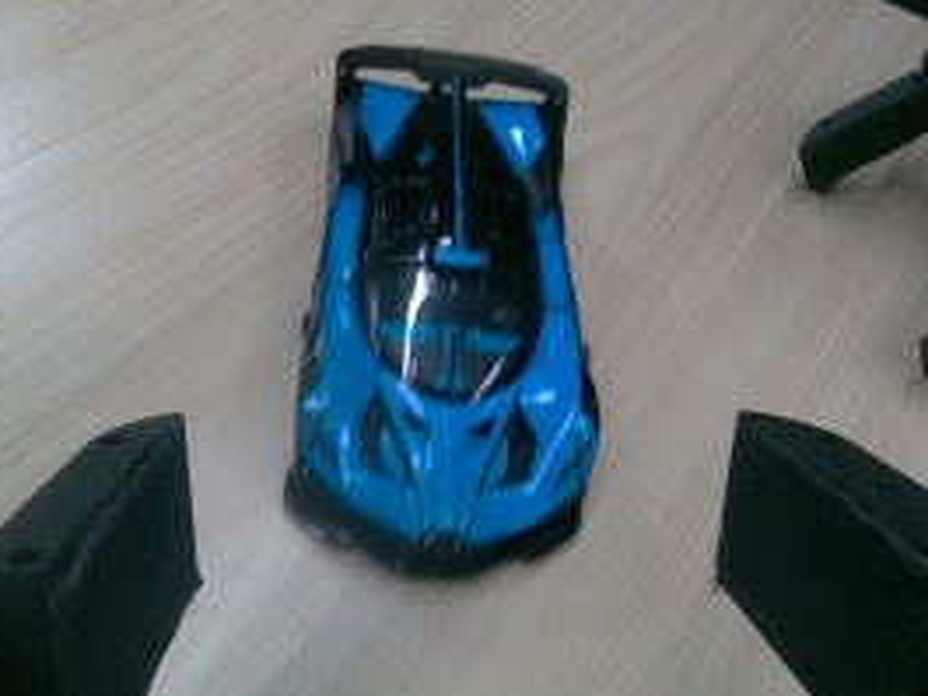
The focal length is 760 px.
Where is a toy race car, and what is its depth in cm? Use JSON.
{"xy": [446, 438], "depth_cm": 15.9}
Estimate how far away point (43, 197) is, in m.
0.213
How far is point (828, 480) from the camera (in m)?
0.077
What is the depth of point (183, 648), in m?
0.150
